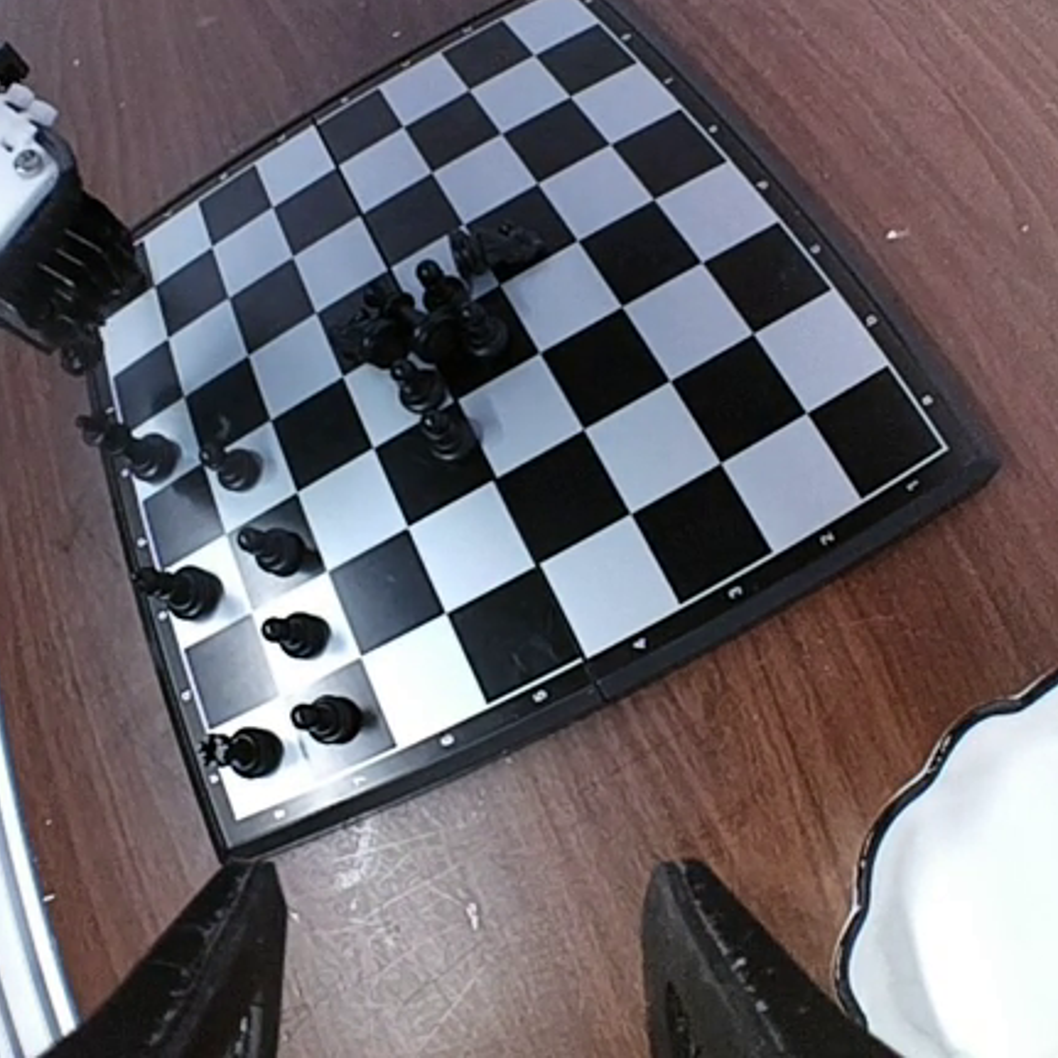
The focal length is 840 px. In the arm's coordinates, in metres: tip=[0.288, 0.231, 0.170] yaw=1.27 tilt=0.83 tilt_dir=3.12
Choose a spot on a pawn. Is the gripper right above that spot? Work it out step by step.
Pawn: at (303, 634)
Spot straight below the gripper: (616, 824)
Error right in the picture ≈ -0.095 m
Error up in the picture ≈ 0.063 m
Picture right, in the arm's axes = (cos(yaw), sin(yaw)) = (cos(1.27), sin(1.27)) = (0.296, 0.955)
Picture up, in the arm's axes = (-sin(yaw), cos(yaw)) = (-0.955, 0.296)
Move = error right · picture right + error up · picture up = -0.095 · (0.296, 0.955) + 0.063 · (-0.955, 0.296) = (-0.088, -0.072) m
Goal = tip + move = (0.288, 0.231) + (-0.088, -0.072) = (0.200, 0.159) m
Length of the move = √((-0.088)² + (-0.072)²) = 0.114 m
Lined up (within 0.02 m)? 0.114 ≥ 0.02, so no
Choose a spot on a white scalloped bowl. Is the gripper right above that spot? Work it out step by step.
White scalloped bowl: at (1039, 880)
Spot straight below the gripper: (616, 824)
Error right in the picture ≈ 0.127 m
Error up in the picture ≈ -0.031 m
Picture right, in the arm's axes = (cos(yaw), sin(yaw)) = (cos(1.27), sin(1.27)) = (0.296, 0.955)
Picture up, in the arm's axes = (-sin(yaw), cos(yaw)) = (-0.955, 0.296)
Move = error right · picture right + error up · picture up = 0.127 · (0.296, 0.955) + (-0.031) · (-0.955, 0.296) = (0.067, 0.112) m
Goal = tip + move = (0.288, 0.231) + (0.067, 0.112) = (0.355, 0.343) m
Length of the move = √(0.067² + 0.112²) = 0.131 m
Lined up (within 0.02 m)? 0.131 ≥ 0.02, so no
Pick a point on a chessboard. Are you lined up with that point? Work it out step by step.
Chessboard: at (664, 418)
Spot straight below the gripper: (616, 824)
Error right in the picture ≈ 0.025 m
Error up in the picture ≈ 0.122 m
Picture right, in the arm's axes = (cos(yaw), sin(yaw)) = (cos(1.27), sin(1.27)) = (0.296, 0.955)
Picture up, in the arm's axes = (-sin(yaw), cos(yaw)) = (-0.955, 0.296)
Move = error right · picture right + error up · picture up = 0.025 · (0.296, 0.955) + 0.122 · (-0.955, 0.296) = (-0.109, 0.060) m
Goal = tip + move = (0.288, 0.231) + (-0.109, 0.060) = (0.179, 0.291) m
Length of the move = √((-0.109)² + 0.060²) = 0.124 m
Lined up (within 0.02 m)? 0.124 ≥ 0.02, so no
